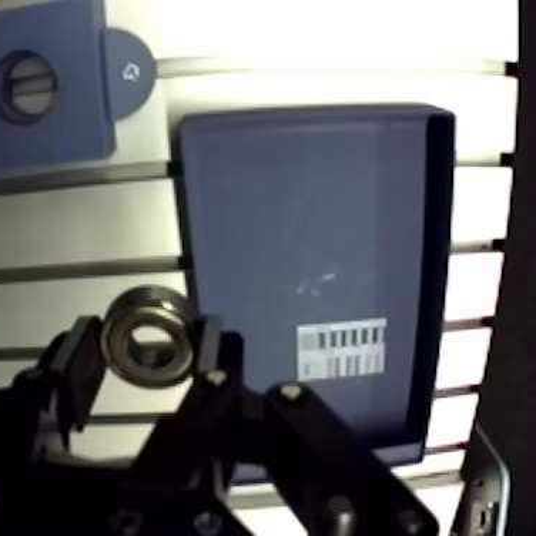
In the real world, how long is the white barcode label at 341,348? 5.0cm
